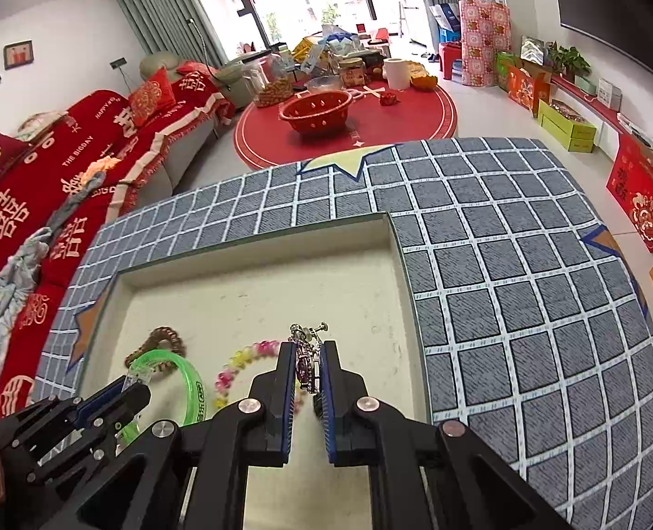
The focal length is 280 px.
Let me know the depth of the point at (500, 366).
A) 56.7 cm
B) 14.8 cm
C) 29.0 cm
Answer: B)
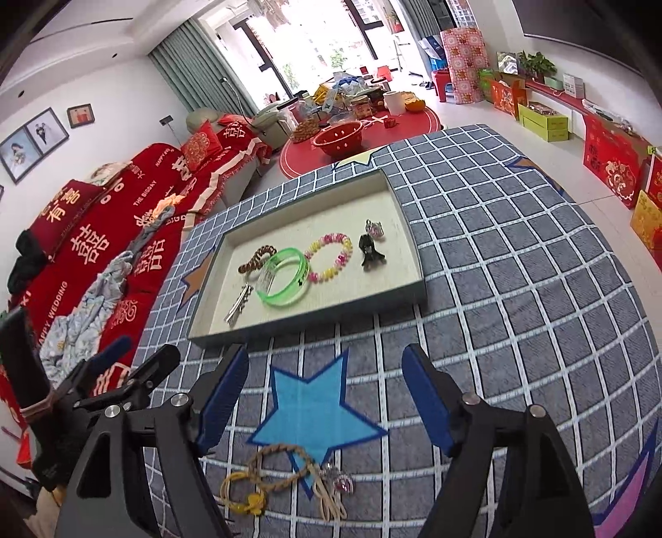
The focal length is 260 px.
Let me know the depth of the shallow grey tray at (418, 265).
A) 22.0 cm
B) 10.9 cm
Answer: A)
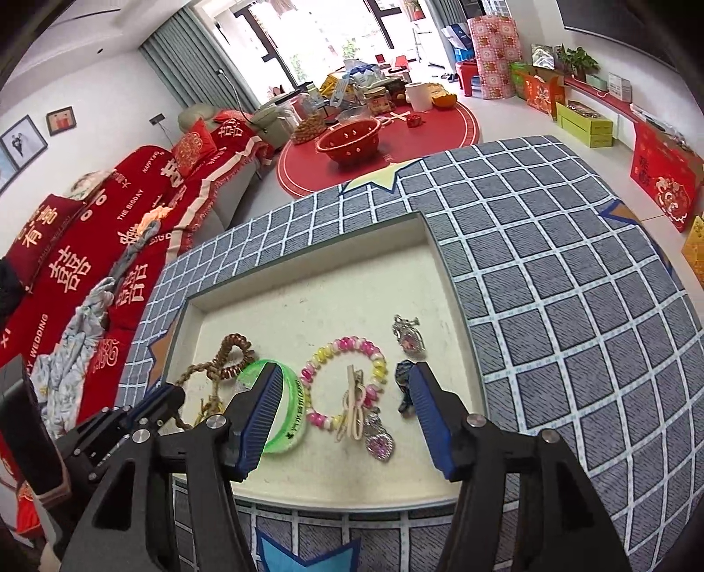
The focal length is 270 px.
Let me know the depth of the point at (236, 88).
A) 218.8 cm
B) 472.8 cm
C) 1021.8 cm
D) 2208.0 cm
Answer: A)
